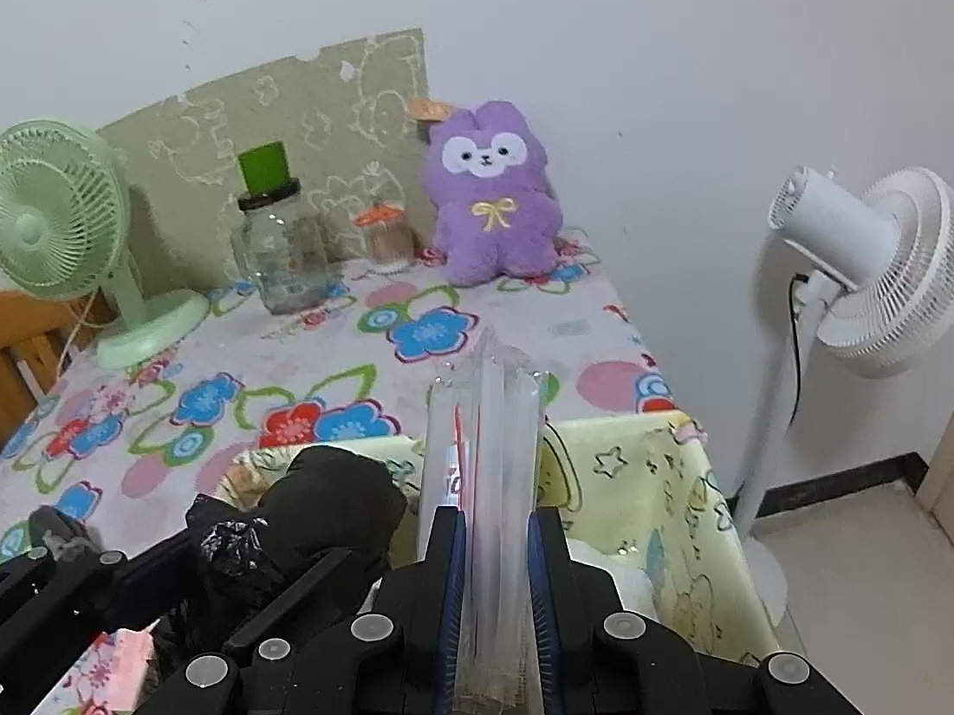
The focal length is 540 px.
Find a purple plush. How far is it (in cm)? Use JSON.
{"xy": [486, 169], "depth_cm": 52.4}
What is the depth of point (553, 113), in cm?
58.9
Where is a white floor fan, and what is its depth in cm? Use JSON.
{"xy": [895, 255], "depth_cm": 48.2}
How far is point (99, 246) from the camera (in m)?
0.44
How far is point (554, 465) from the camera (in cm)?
21.2
